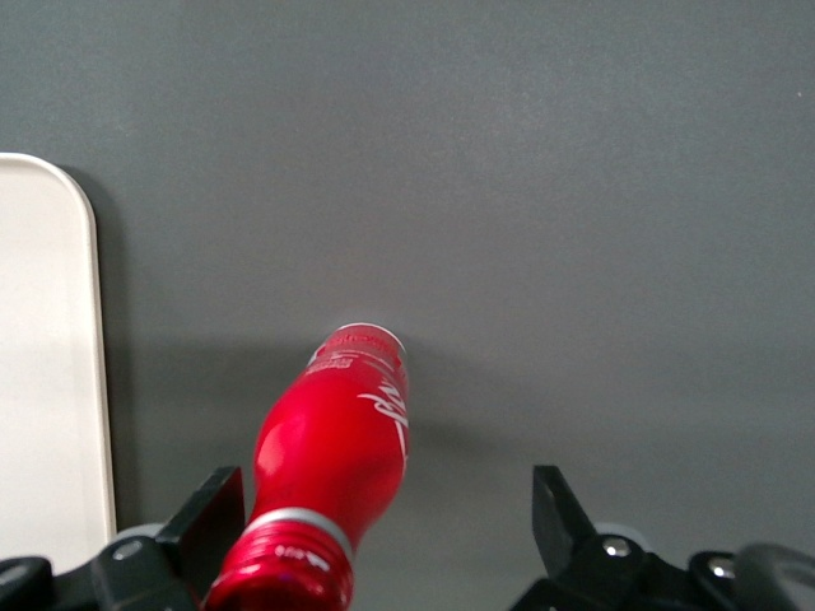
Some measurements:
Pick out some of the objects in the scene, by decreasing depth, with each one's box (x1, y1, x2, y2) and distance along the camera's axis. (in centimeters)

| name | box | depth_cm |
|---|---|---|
| white tray | [0, 153, 115, 572] | 27.9 |
| red bottle | [206, 323, 408, 611] | 13.1 |

